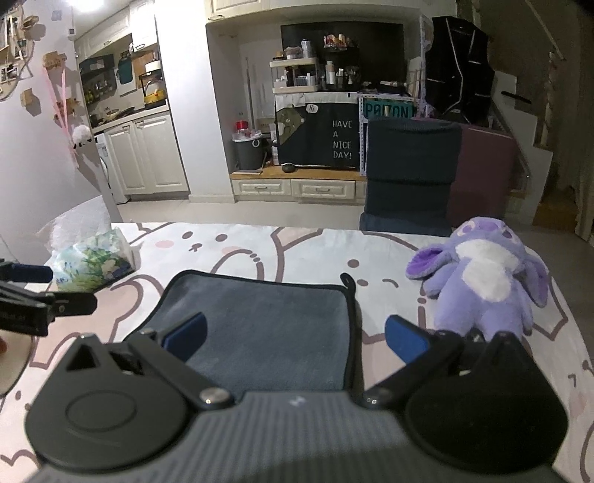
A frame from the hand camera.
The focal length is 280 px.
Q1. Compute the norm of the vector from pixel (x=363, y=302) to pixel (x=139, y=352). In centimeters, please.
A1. My estimate is 35 cm.

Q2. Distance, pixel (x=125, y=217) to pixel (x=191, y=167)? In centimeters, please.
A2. 89 cm

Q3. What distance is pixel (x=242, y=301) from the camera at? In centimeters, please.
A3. Somewhere near 39 cm.

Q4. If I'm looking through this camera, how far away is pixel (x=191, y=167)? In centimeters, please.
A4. That's 216 cm.

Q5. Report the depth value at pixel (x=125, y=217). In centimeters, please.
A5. It's about 232 cm away.

